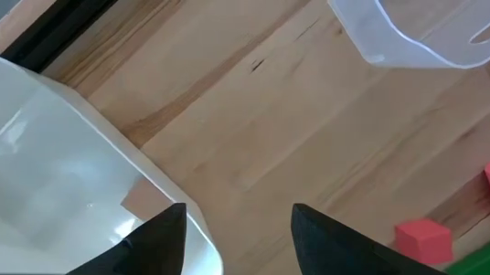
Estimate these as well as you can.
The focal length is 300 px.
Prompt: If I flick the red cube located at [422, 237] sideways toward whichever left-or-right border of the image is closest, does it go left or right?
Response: right

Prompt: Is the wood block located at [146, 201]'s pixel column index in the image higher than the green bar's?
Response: no

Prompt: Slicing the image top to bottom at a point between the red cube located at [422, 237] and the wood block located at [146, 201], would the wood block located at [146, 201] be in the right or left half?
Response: left

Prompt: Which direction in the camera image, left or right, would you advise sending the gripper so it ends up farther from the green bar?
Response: left

